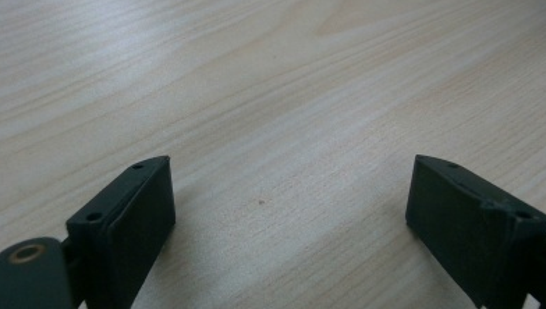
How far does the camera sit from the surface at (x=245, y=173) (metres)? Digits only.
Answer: 0.112
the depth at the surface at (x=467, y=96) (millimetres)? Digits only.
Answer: 135
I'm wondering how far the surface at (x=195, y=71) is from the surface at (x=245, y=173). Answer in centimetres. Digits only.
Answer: 5.6
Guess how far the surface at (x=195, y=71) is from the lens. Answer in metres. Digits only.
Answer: 0.136
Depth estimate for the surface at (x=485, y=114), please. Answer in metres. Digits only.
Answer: 0.131
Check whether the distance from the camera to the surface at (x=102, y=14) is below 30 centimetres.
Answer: yes
